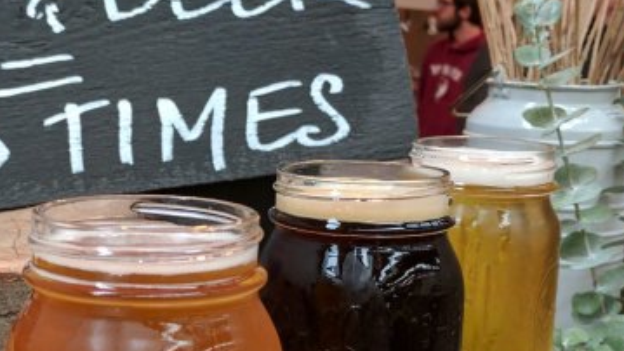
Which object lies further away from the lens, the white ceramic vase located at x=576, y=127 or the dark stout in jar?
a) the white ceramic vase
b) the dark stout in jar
a
